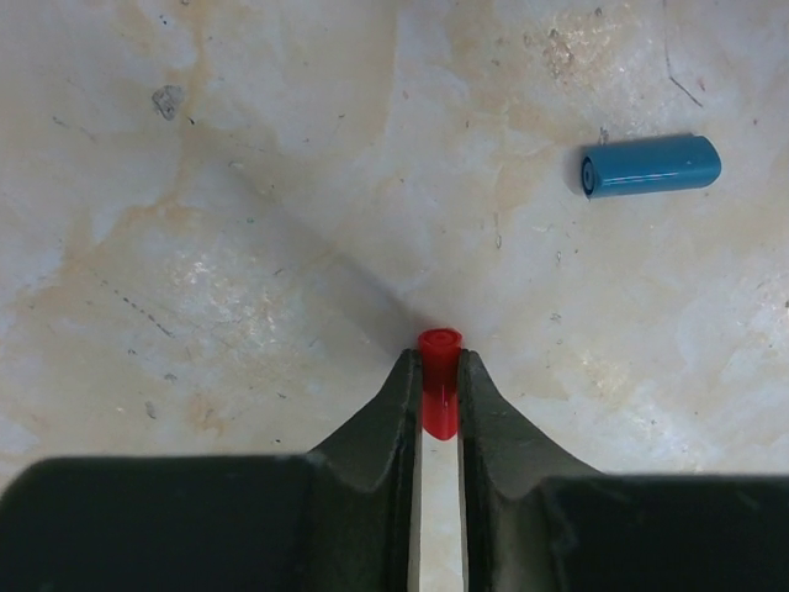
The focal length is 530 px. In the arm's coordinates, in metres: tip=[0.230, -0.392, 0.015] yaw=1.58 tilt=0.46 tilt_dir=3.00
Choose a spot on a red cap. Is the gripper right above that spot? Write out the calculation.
Red cap: pixel (441, 339)
Spot straight below the gripper: (441, 365)
Offset right in the picture ≈ -0.001 m
Offset up in the picture ≈ 0.008 m
Picture right, in the arm's axes = (cos(yaw), sin(yaw)) = (cos(1.58), sin(1.58)) = (-0.009, 1.000)
Picture up, in the arm's axes = (-sin(yaw), cos(yaw)) = (-1.000, -0.009)
Move = offset right · picture right + offset up · picture up = -0.001 · (-0.009, 1.000) + 0.008 · (-1.000, -0.009) = (-0.008, -0.001) m
New position = tip + move = (0.230, -0.392) + (-0.008, -0.001) = (0.222, -0.393) m
Length of the move = √((-0.008)² + (-0.001)²) = 0.008 m
Lined up (within 0.02 m)? 0.008 < 0.02, so yes
